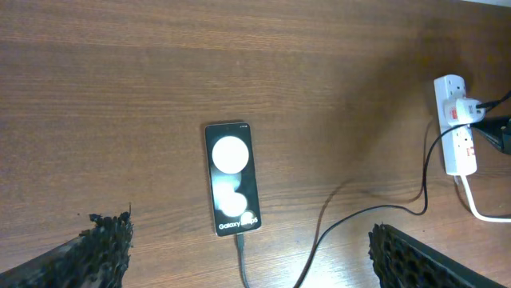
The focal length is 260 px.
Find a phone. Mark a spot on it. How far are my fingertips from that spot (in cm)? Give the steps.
Where the fingertips would meet: at (253, 236), depth: about 9.5 cm
Phone: at (233, 184), depth: about 39.4 cm
Forward = object depth - fingertip depth = 39.4 - 9.5 = 29.9 cm
Right of the fingertips: about -3.3 cm
Down from the fingertips: about 2.7 cm
Straight-line distance = sqrt(forward^2 + right^2 + down^2) = sqrt(29.9^2 + (-3.3)^2 + 2.7^2) = 30.2 cm
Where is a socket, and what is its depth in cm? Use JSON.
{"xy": [449, 84], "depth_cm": 53.3}
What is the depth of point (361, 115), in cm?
48.6
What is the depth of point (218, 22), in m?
0.42
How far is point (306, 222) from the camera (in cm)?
43.0
